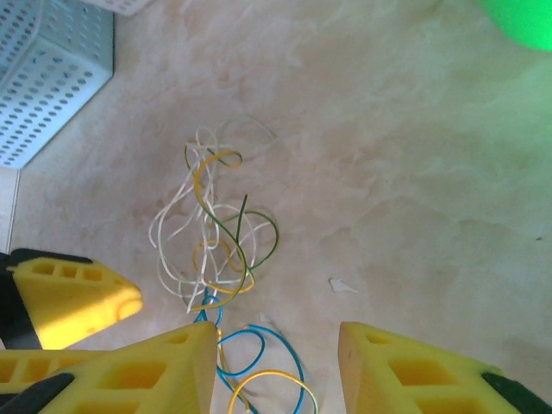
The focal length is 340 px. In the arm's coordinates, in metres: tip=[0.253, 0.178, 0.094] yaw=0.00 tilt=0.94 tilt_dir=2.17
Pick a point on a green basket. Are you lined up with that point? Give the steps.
Green basket: at (523, 19)
Where the gripper would land, going straight down: (387, 325)
Error right in the picture ≈ 0.072 m
Error up in the picture ≈ 0.106 m
Picture right, in the arm's axes = (cos(yaw), sin(yaw)) = (cos(0.00), sin(0.00)) = (1.000, 0.000)
Picture up, in the arm's axes = (-sin(yaw), cos(yaw)) = (0.000, 1.000)
Move = error right · picture right + error up · picture up = 0.072 · (1.000, 0.000) + 0.106 · (0.000, 1.000) = (0.072, 0.106) m
New position = tip + move = (0.253, 0.178) + (0.072, 0.106) = (0.325, 0.284) m
Length of the move = √(0.072² + 0.106²) = 0.128 m
Lined up (within 0.02 m)? 0.128 ≥ 0.02, so no
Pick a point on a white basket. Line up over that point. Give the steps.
White basket: at (56, 42)
Where the gripper would land, going straight down: (387, 325)
Error right in the picture ≈ -0.281 m
Error up in the picture ≈ 0.265 m
Picture right, in the arm's axes = (cos(yaw), sin(yaw)) = (cos(0.00), sin(0.00)) = (1.000, 0.000)
Picture up, in the arm's axes = (-sin(yaw), cos(yaw)) = (0.000, 1.000)
Move = error right · picture right + error up · picture up = -0.281 · (1.000, 0.000) + 0.265 · (0.000, 1.000) = (-0.281, 0.265) m
New position = tip + move = (0.253, 0.178) + (-0.281, 0.265) = (-0.028, 0.443) m
Length of the move = √((-0.281)² + 0.265²) = 0.386 m
Lined up already (within 0.02 m)? 0.386 ≥ 0.02, so no
